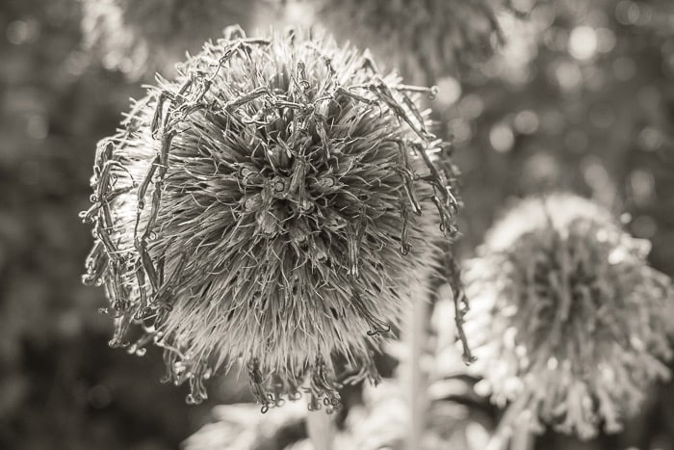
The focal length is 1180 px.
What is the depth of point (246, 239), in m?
0.14
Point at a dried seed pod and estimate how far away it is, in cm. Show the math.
Pixel: (271, 213)
Edge pixels: (135, 349), (383, 77)
Span in the image = sqrt((383 - 135)^2 + (349 - 77)^2) = 368 px
Real span: about 4.5 cm
Depth = focal length * real span / span in the image = 1180 * 4.5 / 368 = 14.4 cm
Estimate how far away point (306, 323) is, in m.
0.14
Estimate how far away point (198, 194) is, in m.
0.14
